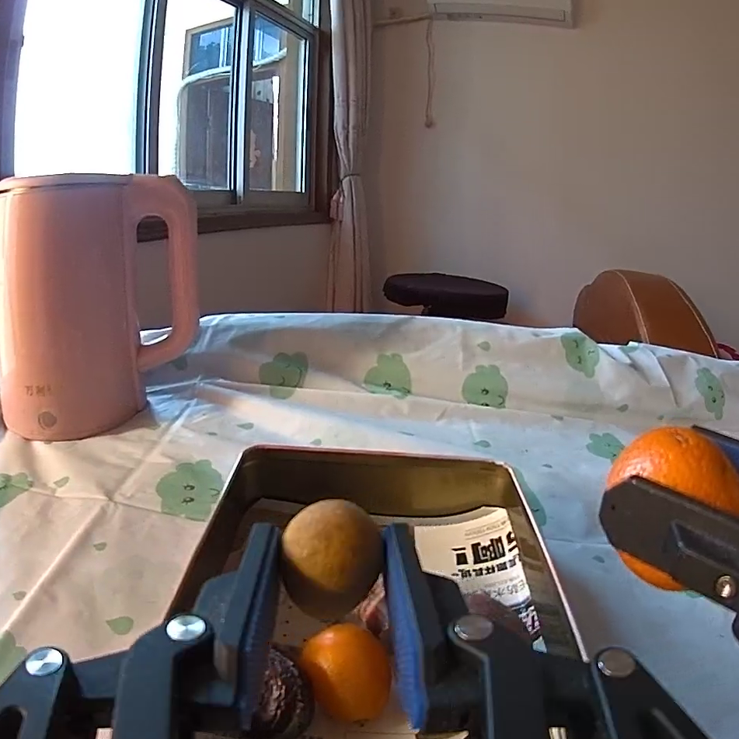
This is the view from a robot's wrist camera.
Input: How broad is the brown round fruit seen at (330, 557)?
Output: roughly 2.4 centimetres
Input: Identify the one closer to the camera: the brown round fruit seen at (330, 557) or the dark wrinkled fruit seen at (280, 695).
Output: The brown round fruit is the nearer one.
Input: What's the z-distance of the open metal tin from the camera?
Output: About 26.2 centimetres from the camera.
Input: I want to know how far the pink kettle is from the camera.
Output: It's about 32.9 centimetres away.
